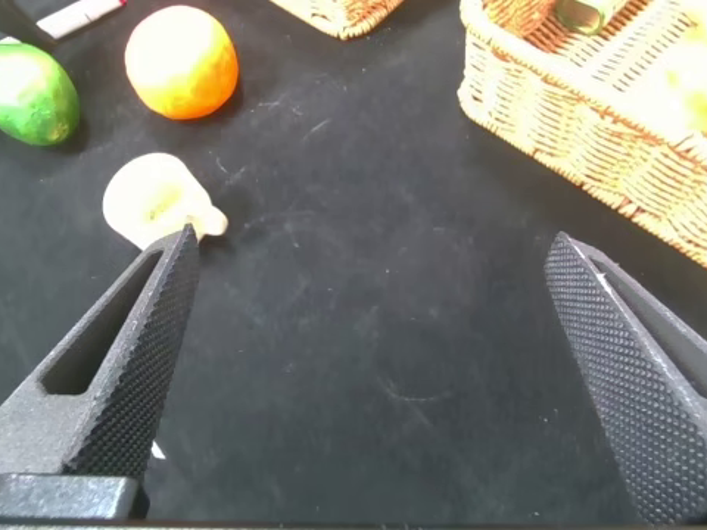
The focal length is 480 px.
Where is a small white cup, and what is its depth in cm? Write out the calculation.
Location: (155, 199)
Opposite edges: (126, 237), (196, 181)
Size in pixels = sqrt((196 - 126)^2 + (237 - 181)^2) = 90 px
Physical size: about 5.2 cm
Depth = focal length * physical size / size in pixels = 480 * 5.2 / 90 = 27.7 cm
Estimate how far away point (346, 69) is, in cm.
33.4
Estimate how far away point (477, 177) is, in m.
0.281
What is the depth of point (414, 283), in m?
0.265
